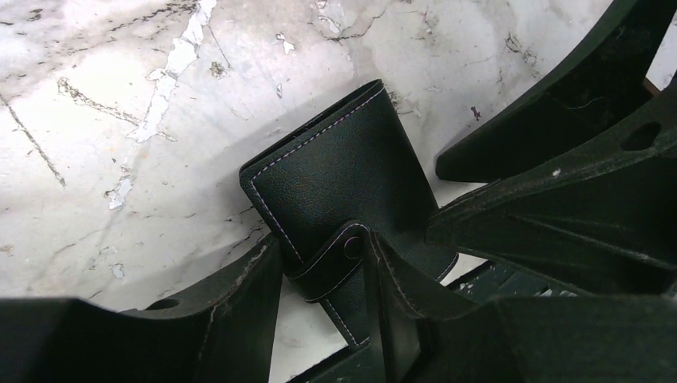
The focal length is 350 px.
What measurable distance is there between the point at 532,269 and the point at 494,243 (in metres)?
0.017

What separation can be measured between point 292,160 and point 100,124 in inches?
2.67

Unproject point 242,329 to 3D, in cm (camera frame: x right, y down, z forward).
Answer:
(-2.3, 3.1, 8.1)

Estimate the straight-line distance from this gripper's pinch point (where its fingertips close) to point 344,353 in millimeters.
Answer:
74

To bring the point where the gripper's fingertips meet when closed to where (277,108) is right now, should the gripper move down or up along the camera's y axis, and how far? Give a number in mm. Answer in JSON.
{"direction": "up", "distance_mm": 55}

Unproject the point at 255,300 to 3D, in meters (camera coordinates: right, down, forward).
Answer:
(-0.024, 0.029, 0.095)

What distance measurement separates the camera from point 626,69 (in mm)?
134

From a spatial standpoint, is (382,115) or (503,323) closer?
(503,323)

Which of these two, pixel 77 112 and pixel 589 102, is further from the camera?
pixel 589 102

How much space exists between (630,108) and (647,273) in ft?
0.228

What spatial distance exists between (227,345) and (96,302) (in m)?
0.090

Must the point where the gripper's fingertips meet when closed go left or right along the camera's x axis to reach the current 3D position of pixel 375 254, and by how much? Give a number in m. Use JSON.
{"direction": "right", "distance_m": 0.018}

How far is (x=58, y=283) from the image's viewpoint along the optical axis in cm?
12.2

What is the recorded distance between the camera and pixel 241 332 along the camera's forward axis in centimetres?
8.1

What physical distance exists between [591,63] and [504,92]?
0.066 meters

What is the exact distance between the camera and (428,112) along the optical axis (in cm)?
18.0

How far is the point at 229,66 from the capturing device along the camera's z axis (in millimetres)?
135

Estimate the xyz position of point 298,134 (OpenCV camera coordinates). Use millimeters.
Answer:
(-17, -24, 135)

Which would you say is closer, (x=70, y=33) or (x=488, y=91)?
(x=70, y=33)

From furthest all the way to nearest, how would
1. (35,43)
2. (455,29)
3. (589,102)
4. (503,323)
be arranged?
(455,29), (589,102), (35,43), (503,323)

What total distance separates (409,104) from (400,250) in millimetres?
72

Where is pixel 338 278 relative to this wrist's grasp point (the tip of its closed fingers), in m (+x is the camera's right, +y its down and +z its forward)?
(0.006, 0.017, -0.002)

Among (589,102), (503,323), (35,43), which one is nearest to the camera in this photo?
(503,323)

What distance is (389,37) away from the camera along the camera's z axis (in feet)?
0.534

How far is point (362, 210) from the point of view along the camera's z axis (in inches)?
5.90

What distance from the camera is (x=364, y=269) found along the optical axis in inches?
5.47

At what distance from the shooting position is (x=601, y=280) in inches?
4.95
